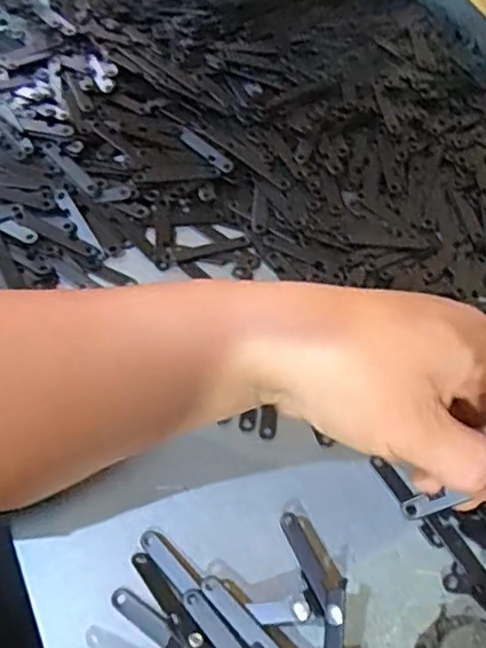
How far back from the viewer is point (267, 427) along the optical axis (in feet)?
1.060

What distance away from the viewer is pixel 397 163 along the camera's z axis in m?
0.416

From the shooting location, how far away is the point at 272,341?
22.1 centimetres

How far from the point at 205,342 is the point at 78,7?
37.5 centimetres

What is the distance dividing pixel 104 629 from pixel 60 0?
1.454 ft

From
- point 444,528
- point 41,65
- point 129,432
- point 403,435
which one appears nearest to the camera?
point 403,435

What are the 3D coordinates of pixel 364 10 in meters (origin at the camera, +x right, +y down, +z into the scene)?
(0.090, -0.228, 0.476)

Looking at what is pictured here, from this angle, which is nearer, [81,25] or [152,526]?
[152,526]

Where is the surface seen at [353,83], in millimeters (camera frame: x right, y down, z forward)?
(75, -161, 436)

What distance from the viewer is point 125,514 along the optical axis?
30.1cm

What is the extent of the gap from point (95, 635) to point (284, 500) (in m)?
0.097

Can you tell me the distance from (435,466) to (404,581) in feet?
0.288

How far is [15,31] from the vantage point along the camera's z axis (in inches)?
19.30

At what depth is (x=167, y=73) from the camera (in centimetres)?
44.5

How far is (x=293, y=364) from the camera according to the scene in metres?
0.221

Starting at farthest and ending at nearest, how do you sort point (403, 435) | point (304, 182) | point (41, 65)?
point (41, 65) → point (304, 182) → point (403, 435)

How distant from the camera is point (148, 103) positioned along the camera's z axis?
0.436 meters

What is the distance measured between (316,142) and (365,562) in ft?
0.846

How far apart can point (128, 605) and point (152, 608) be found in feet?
0.034

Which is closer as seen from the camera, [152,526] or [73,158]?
[152,526]

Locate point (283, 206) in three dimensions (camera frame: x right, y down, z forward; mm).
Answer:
(25, -71, 395)

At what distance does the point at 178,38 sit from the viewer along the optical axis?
458mm

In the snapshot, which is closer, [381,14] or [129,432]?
[129,432]
